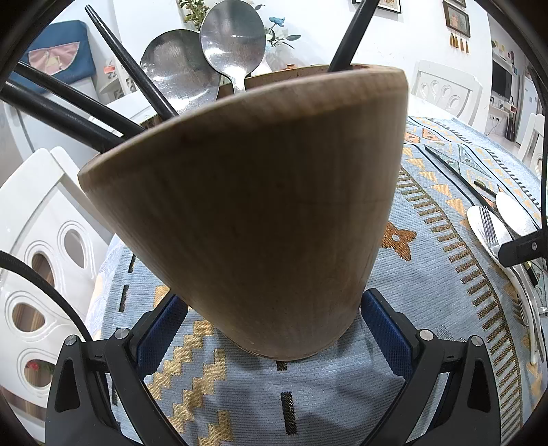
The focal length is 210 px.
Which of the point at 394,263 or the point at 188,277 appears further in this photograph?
the point at 394,263

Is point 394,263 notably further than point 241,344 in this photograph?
Yes

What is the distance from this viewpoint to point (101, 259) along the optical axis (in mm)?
219

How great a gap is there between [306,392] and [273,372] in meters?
0.023

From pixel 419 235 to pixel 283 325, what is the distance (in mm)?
148

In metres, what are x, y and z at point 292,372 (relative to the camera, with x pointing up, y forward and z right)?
(-0.083, 0.102, 0.012)

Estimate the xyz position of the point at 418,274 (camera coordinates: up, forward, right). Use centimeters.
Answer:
(-3.4, 12.8, 10.9)

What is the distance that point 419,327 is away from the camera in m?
0.102

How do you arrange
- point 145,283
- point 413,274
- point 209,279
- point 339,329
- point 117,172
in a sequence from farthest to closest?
point 145,283
point 413,274
point 339,329
point 209,279
point 117,172

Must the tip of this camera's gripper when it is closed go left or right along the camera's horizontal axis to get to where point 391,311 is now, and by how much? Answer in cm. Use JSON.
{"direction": "right", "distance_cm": 5.6}

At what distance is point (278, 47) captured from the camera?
63.3 centimetres

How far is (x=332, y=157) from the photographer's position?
1.47 inches

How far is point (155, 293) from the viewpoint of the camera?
0.494ft

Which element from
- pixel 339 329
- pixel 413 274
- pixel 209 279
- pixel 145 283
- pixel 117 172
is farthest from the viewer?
pixel 145 283

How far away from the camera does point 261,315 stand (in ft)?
0.222

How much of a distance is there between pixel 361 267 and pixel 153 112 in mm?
651

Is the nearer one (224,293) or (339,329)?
(224,293)

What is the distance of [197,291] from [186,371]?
9.3cm

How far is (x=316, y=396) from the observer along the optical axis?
0.089m

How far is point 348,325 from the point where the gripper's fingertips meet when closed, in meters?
0.054

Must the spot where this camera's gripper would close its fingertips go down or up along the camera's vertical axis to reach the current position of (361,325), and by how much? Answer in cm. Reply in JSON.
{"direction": "down", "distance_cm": 2.6}

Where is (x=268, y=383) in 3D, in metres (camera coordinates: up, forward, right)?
(-0.090, 0.099, -0.003)

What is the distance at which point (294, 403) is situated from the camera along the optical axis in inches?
3.48

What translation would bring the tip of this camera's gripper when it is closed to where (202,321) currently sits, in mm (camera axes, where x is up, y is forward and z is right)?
(-30, 2, -48)

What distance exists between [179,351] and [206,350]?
2.0cm

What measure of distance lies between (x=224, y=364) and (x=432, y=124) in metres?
0.549

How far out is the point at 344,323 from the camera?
0.096 metres
